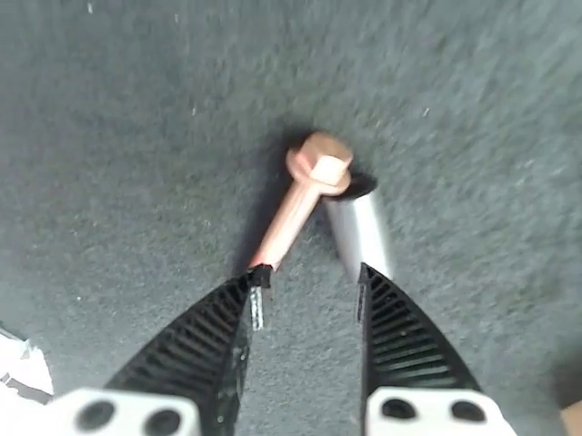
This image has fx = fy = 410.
Seen from the camera, the spot at pixel column 329, row 397 lies at a depth of 20.1 centimetres.
The spot at pixel column 208, row 184 has a depth from the camera of 14.7 centimetres.
Of the spot at pixel column 215, row 321 and the silver sleeve at column 359, row 232, the one in front from the camera's view is the spot at pixel column 215, row 321.
Looking through the camera, the copper bolt at column 305, row 194 is about 13.6 centimetres away.
The distance from the camera to the spot at pixel column 434, row 179 is 13.6 centimetres.
Of the two, the spot at pixel column 214, row 375 and the spot at pixel column 12, row 220, the one nearest the camera is the spot at pixel column 214, row 375.
Judging by eye, the spot at pixel column 430, row 105 is 12.4 centimetres from the camera.
